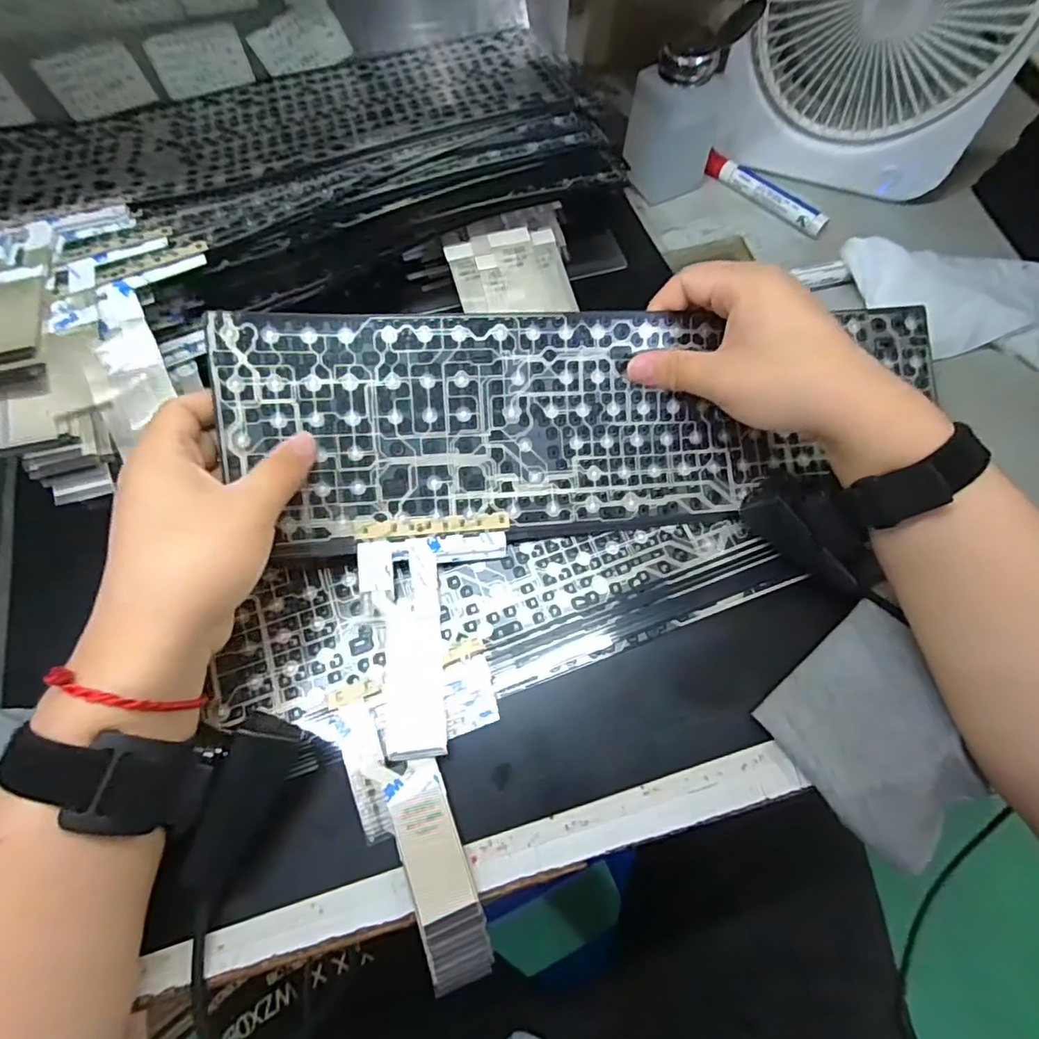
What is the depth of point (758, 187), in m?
0.452
